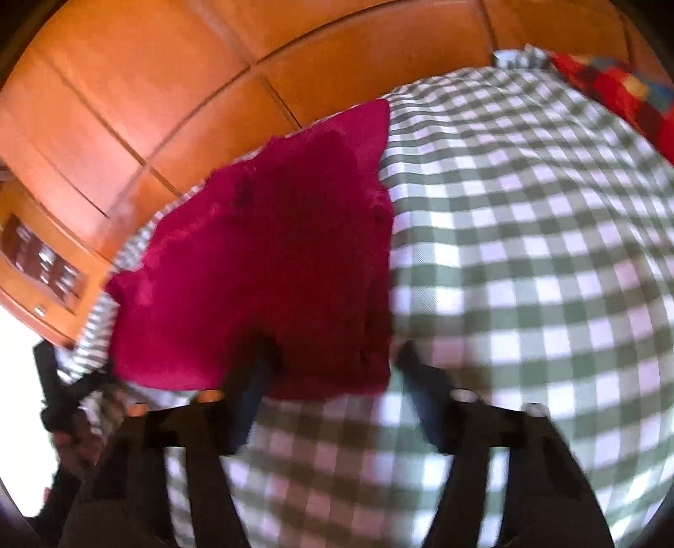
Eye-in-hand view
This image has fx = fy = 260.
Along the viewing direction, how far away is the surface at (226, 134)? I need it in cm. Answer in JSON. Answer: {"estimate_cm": 44.2}
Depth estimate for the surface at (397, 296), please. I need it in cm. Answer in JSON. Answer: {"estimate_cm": 13.5}
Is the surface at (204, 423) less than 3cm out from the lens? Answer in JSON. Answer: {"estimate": false}
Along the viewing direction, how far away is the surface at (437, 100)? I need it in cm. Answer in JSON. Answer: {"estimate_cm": 23.3}
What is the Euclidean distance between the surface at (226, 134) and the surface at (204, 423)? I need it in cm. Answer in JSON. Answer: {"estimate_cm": 55.0}
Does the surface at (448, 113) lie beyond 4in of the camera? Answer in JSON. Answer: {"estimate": true}
